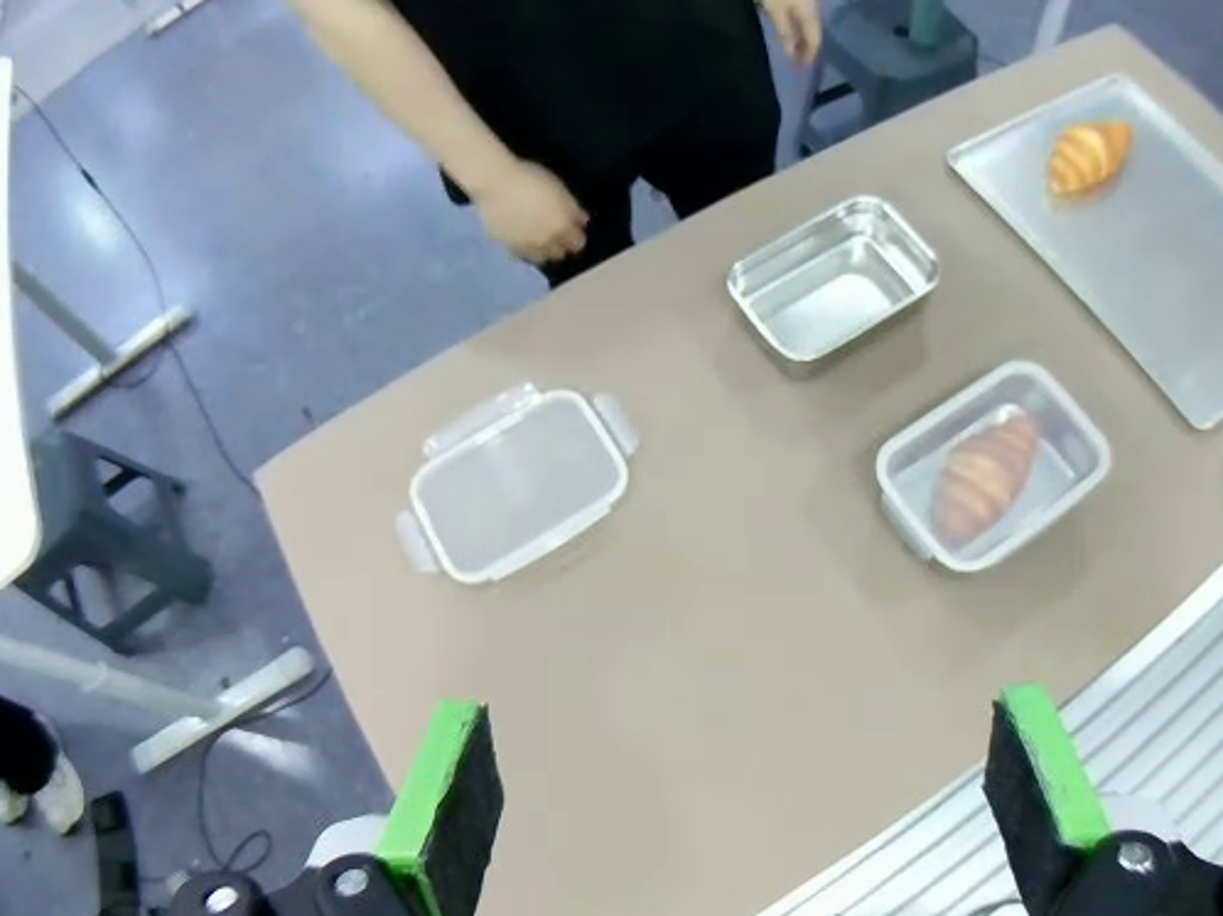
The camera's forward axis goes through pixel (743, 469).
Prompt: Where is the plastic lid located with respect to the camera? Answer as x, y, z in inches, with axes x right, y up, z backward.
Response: (-7.8, -0.2, -31.2)

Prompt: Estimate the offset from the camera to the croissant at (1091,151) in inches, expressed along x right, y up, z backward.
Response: (15.0, 13.8, -34.9)

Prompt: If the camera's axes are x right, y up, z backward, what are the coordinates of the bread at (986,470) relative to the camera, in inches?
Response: (8.4, 0.0, -30.3)

